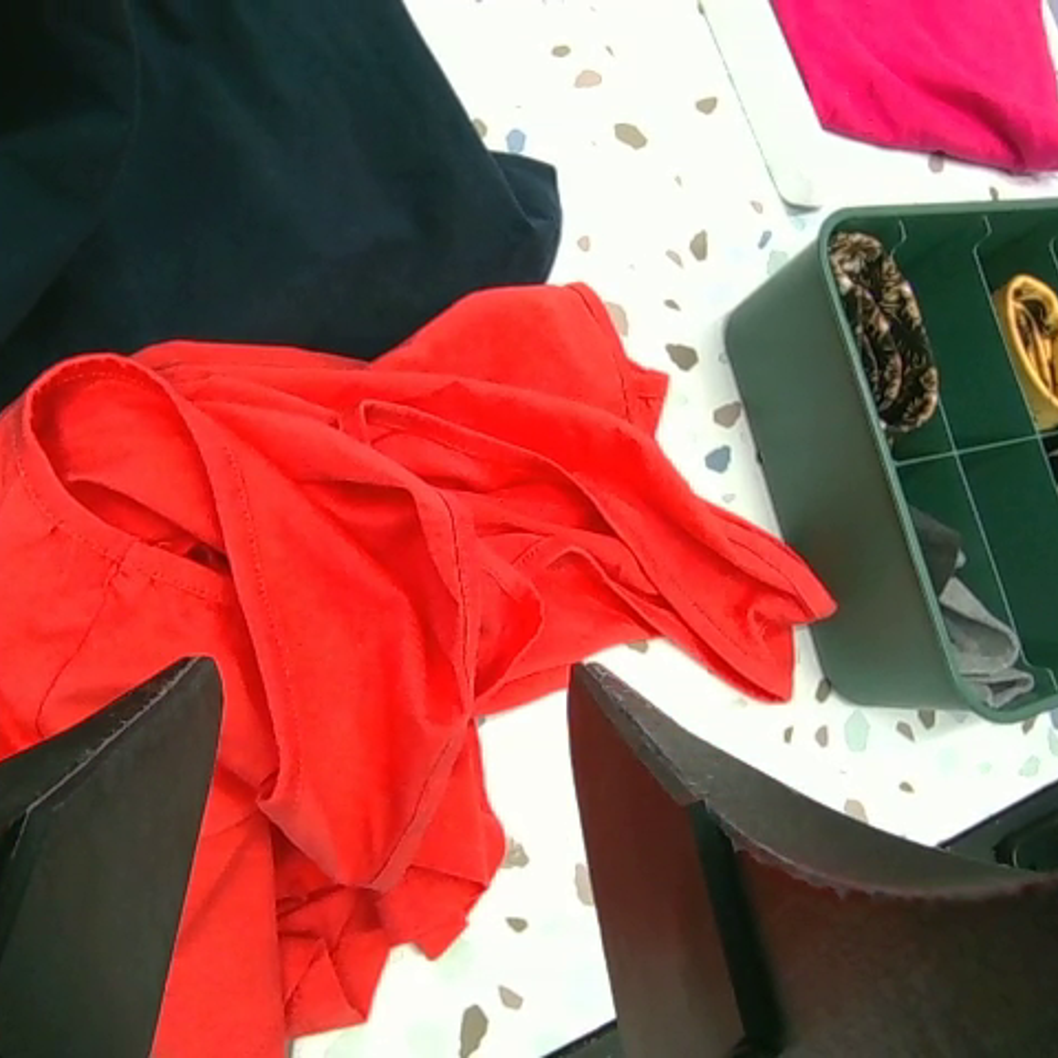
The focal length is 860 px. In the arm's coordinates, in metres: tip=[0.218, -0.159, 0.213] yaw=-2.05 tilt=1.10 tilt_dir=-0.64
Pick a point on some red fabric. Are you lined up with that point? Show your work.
Red fabric: pixel (393, 541)
Spot straight below the gripper: (285, 707)
Error right in the picture ≈ 0.032 m
Error up in the picture ≈ 0.053 m
Picture right, in the arm's axes = (cos(yaw), sin(yaw)) = (cos(-2.05), sin(-2.05)) = (-0.461, -0.887)
Picture up, in the arm's axes = (-sin(yaw), cos(yaw)) = (0.887, -0.461)
Move = error right * picture right + error up * picture up = 0.032 * (-0.461, -0.887) + 0.053 * (0.887, -0.461) = (0.032, -0.053) m
New position = tip + move = (0.218, -0.159) + (0.032, -0.053) = (0.250, -0.212) m
Length of the move = sqrt(0.032^2 + (-0.053)^2) = 0.062 m
Lined up (within 0.02 m)? 0.062 >= 0.02, so no
